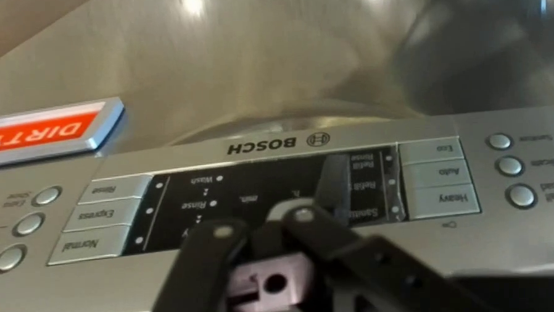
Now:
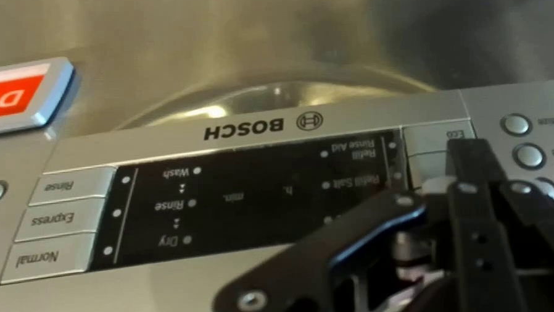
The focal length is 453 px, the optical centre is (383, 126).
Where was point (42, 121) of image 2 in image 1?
[94, 145]
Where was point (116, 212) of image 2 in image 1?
[149, 210]
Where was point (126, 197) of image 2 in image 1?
[158, 198]
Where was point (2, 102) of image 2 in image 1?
[62, 132]
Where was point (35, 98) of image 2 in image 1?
[90, 128]
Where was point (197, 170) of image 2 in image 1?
[219, 178]
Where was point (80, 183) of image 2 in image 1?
[121, 188]
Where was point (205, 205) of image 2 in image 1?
[224, 205]
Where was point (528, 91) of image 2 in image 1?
[512, 115]
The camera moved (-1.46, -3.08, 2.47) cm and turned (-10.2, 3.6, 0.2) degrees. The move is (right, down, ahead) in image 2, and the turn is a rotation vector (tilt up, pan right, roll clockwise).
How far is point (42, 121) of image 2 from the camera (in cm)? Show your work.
In image 1: (94, 145)
Lens distortion: small
Without the rotation = (94, 145) rotated by (10.2, -3.6, -0.2) degrees = (49, 64)
Parallax in y = 64 - 121 = -57 px
Pixels from centre = 64 - 126 = -62 px
Depth = (focal length * move down - pixels from centre * move ahead) / parallax = (453 * (-3.08) - (-62) * 2.47) / (-57) = (-1395.24 - (-153.14)) / (-57) = -1242.1 / (-57) = 21.8 cm
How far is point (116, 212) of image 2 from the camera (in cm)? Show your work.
In image 1: (149, 210)
Lens distortion: small
Without the rotation = (149, 210) rotated by (10.2, -3.6, -0.2) degrees = (116, 131)
Parallax in y = 131 - 212 = -81 px
Pixels from centre = 131 - 126 = 5 px
Depth = (focal length * move down - pixels from centre * move ahead) / parallax = (453 * (-3.08) - 5 * 2.47) / (-81) = (-1395.24 - 12.35) / (-81) = -1407.59 / (-81) = 17.4 cm
